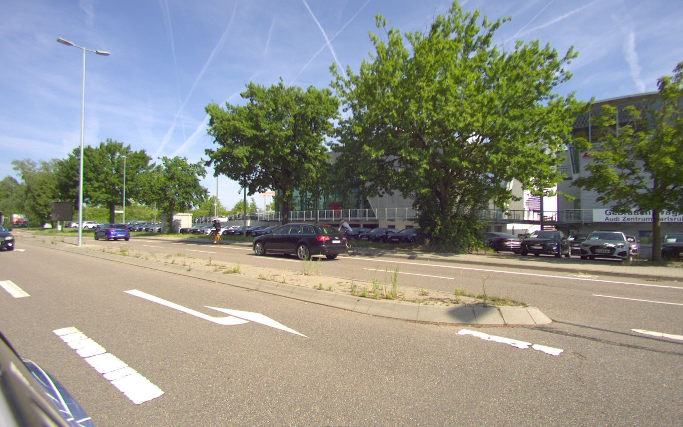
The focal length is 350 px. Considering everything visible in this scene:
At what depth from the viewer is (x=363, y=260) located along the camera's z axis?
50.7 feet

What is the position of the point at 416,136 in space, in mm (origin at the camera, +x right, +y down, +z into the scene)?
(4248, -3883, 18717)

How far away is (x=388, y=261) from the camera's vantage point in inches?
589

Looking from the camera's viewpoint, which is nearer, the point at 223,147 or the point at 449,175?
the point at 449,175

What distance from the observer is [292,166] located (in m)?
26.2

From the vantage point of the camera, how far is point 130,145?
187 ft

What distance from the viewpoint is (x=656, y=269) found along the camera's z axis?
39.1ft

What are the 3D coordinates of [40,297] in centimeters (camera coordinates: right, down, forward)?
(-567, 159, 680)

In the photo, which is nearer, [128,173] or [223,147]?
[223,147]

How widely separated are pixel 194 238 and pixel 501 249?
2741 centimetres

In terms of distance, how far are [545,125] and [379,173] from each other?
8.15 meters

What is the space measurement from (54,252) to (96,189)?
42195 mm

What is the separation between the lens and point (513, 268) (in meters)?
13.1

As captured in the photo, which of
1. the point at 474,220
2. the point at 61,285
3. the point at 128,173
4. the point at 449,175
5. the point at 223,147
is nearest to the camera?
the point at 61,285

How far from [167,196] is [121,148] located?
21.1 metres

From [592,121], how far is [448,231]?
7890 mm

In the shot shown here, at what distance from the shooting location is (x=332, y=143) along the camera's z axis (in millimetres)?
19909

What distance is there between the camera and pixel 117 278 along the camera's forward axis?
8880 mm

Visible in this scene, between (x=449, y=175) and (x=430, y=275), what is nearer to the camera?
(x=430, y=275)

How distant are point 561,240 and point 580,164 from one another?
21.6 meters

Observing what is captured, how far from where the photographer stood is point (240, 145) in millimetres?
23456

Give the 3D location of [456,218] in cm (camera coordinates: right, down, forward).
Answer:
(689, 34, 2037)

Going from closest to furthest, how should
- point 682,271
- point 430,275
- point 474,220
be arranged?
point 430,275 → point 682,271 → point 474,220
